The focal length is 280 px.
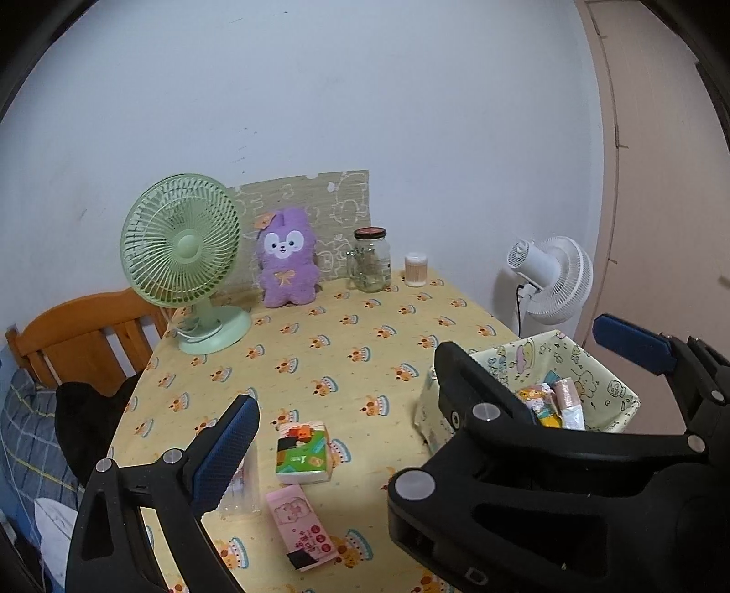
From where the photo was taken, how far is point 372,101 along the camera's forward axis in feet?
1.750

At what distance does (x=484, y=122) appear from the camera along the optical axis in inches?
24.30

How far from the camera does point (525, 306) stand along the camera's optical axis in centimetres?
76.6

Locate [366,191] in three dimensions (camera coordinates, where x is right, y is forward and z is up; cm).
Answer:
(-0.6, 64.3, 31.5)

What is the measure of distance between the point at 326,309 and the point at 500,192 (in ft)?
2.085

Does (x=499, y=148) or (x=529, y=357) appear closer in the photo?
(x=529, y=357)

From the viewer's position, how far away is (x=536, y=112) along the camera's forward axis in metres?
0.621

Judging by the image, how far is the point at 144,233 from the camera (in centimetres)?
29.5

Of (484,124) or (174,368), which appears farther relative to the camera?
(484,124)

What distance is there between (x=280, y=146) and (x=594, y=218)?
125.3 cm

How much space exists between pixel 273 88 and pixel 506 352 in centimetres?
69.8

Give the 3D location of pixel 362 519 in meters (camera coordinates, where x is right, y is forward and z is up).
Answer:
(-0.006, 0.216, -0.188)

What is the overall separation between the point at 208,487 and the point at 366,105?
73.9cm

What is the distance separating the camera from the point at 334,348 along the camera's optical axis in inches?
18.19

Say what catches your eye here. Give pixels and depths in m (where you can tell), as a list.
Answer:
- box (612,392)
- cotton swab tub (416,269): 0.643 m
- purple plush rabbit (288,258): 0.569 m
- glass jar (372,260)
- green desk fan (183,256): 0.340 m
- pink tissue pack (301,527): 0.199 m

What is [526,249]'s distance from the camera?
66.8 cm

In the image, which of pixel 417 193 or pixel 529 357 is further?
pixel 417 193

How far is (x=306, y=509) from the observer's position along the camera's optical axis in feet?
0.712
